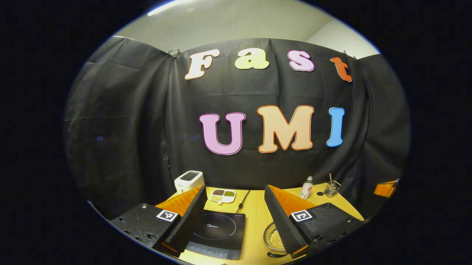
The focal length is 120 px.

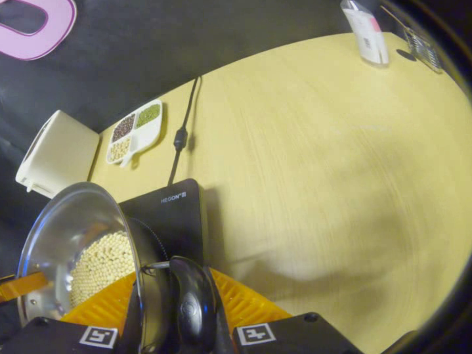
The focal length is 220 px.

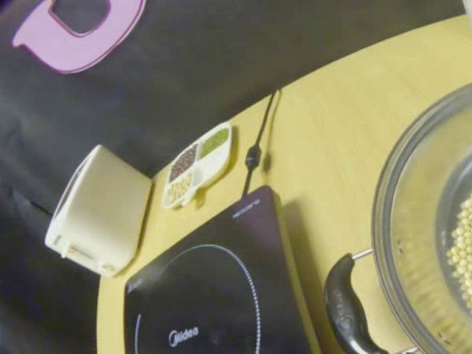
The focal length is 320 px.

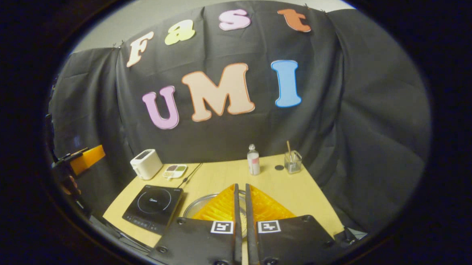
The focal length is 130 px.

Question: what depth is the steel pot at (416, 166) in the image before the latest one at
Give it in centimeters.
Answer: 20.2 centimetres.

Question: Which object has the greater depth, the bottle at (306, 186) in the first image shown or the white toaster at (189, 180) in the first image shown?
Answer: The white toaster.

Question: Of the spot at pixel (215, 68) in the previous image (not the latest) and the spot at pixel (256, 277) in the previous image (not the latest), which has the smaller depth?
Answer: The spot at pixel (256, 277) in the previous image (not the latest).

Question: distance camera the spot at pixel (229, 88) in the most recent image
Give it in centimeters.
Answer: 65.1 centimetres.

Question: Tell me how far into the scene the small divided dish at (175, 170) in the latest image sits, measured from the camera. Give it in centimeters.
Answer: 77.7 centimetres.

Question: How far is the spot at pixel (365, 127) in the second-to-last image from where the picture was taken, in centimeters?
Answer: 35.9 centimetres.

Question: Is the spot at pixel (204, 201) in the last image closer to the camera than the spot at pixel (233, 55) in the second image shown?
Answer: No.

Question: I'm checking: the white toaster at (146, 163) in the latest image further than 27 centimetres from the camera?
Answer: Yes.

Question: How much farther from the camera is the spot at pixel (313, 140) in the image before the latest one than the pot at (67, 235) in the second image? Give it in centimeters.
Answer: 19.7 centimetres.

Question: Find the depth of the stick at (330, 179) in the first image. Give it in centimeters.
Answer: 50.9 centimetres.

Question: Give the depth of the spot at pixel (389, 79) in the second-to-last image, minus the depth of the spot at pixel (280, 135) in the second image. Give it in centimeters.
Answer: 15.6 centimetres.

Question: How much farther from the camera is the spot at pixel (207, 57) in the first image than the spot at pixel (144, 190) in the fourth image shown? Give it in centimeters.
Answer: 16.8 centimetres.

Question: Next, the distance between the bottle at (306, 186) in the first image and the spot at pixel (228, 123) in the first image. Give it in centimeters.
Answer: 61.5 centimetres.

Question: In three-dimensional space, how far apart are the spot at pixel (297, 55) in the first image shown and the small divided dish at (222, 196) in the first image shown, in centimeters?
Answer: 119.3 centimetres.

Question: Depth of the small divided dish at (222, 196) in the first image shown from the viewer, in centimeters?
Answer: 65.4 centimetres.

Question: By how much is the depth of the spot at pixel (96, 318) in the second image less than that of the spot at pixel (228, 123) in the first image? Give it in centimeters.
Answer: 63.6 centimetres.

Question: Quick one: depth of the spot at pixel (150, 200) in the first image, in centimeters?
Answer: 59.7 centimetres.

